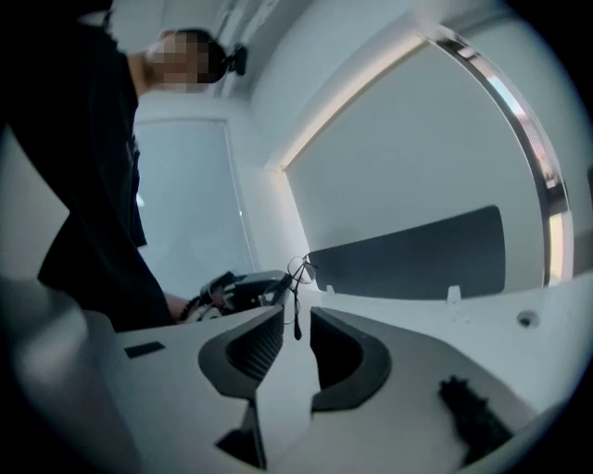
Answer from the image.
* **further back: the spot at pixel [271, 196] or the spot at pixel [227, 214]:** the spot at pixel [271, 196]
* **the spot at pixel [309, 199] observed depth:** 0.924 m
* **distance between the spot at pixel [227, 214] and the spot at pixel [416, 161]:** 1.032 m
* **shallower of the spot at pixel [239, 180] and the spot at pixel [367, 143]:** the spot at pixel [367, 143]
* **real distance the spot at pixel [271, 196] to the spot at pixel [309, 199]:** 0.294 m
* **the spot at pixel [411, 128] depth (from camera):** 0.367 m
